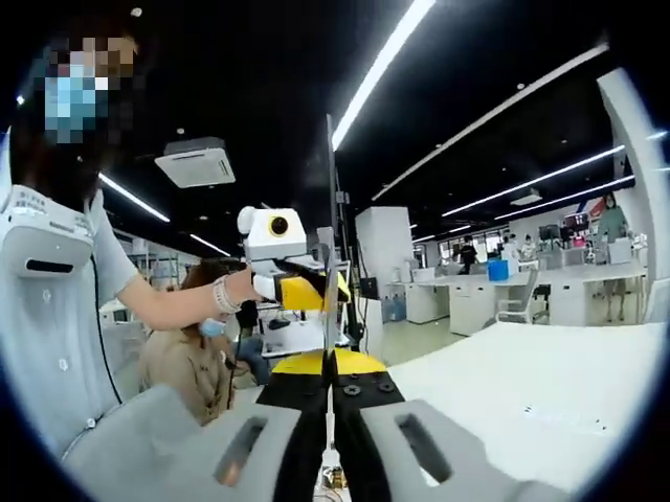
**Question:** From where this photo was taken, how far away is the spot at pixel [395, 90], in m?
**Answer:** 1.651 m

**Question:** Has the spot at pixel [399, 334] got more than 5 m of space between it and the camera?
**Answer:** Nope

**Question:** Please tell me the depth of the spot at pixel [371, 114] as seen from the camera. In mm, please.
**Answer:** 2039 mm

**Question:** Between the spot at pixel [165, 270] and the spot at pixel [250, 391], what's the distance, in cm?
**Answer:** 502.4 cm

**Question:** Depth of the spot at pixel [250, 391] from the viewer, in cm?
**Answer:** 53.6 cm

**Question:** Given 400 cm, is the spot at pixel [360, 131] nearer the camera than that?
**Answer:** Yep

